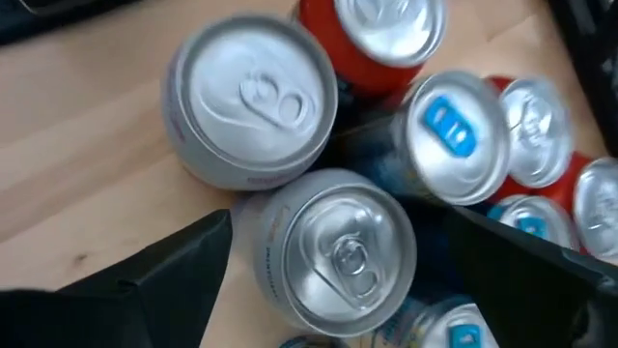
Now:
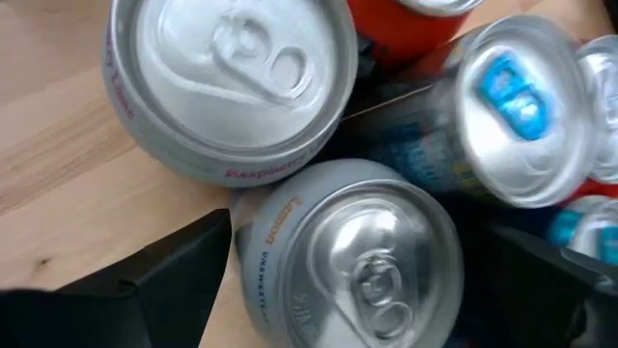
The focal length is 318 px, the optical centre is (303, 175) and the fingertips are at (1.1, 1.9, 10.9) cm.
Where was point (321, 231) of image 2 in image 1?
[308, 222]
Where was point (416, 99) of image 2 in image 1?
[382, 125]
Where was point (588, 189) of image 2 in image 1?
[514, 191]
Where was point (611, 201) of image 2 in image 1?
[527, 199]
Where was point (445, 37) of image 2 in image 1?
[406, 78]
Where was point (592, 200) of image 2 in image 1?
[515, 198]
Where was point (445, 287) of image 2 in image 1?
[404, 260]
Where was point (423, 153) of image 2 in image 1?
[387, 165]
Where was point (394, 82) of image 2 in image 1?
[369, 111]
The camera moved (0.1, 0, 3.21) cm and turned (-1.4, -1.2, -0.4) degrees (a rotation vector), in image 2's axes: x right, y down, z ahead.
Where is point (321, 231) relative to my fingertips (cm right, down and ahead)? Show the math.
In image 1: (308, 222)
Lens distortion: small
Corrected for the turn = (308, 222) rotated by (1.4, 1.2, 0.4) degrees = (314, 214)
Shift in y = 214 - 231 = -17 px
Pixels from centre = 214 - 175 = 39 px
Depth = (focal length * move down - pixels from centre * move ahead) / shift = (318 * 0 - 39 * 3.21) / (-17) = (0 - 125.19) / (-17) = -125.19 / (-17) = 7.4 cm
Right of the camera = (x - centre x) * depth / focal length = (321 - 303) * 7.4 / 318 = 0.4 cm
Down from the camera = (y - centre y) * depth / focal length = (231 - 175) * 7.4 / 318 = 1.3 cm
Offset = (right, down, depth) - fingertips = (0.4, 1.3, 7.4) - (1.1, 1.9, 10.9) = (-0.7, -0.6, -3.5) cm
Would the fingertips close on that exact spot? maybe
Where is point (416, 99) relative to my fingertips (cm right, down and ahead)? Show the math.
In image 1: (382, 125)
Lens distortion: small
Corrected for the turn = (382, 125) rotated by (1.4, 1.2, 0.4) degrees = (390, 117)
Shift in x = 390 - 416 = -26 px
Pixels from centre = 390 - 303 = 87 px
Depth = (focal length * move right - pixels from centre * move ahead) / shift = (318 * 0.1 - 87 * 3.21) / (-26) = (31.8 - 279.27) / (-26) = -247.47 / (-26) = 9.5 cm
Right of the camera = (x - centre x) * depth / focal length = (416 - 303) * 9.5 / 318 = 3.4 cm
Down from the camera = (y - centre y) * depth / focal length = (99 - 175) * 9.5 / 318 = -2.3 cm
Offset = (right, down, depth) - fingertips = (3.4, -2.3, 9.5) - (1.1, 1.9, 10.9) = (2.3, -4.2, -1.4) cm
Would the fingertips close on that exact spot? no
